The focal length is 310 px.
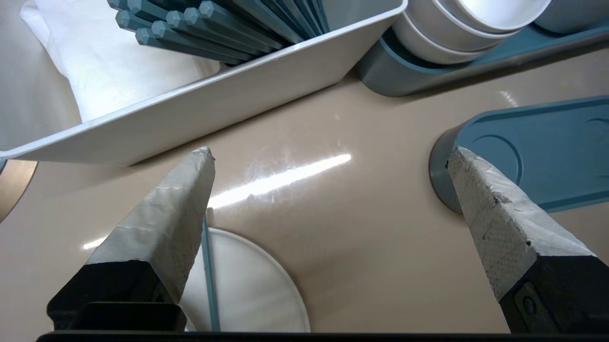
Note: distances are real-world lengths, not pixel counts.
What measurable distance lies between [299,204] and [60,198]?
23.6 centimetres

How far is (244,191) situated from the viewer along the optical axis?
326 millimetres

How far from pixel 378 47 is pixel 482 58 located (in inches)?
3.85

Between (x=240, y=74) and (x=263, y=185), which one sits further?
(x=263, y=185)

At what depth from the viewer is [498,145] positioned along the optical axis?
347mm

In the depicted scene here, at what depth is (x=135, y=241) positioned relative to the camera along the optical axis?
85 millimetres

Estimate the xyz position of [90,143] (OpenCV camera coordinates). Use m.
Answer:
(-0.140, -0.020, 0.202)

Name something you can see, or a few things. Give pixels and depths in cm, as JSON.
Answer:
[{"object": "white box", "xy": [213, 109], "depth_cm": 24.6}]

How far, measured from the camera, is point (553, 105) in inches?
13.53

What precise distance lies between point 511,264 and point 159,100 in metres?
0.19

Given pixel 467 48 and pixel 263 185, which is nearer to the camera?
pixel 467 48

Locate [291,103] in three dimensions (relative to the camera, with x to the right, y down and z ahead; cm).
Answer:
(-1.4, -7.8, 34.3)

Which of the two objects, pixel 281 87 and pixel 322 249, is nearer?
pixel 281 87

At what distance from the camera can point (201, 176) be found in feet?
0.39

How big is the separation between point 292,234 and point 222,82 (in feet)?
0.60

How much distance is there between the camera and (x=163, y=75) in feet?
0.76

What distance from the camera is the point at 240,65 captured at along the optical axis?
0.631ft

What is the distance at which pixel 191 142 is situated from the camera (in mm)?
323
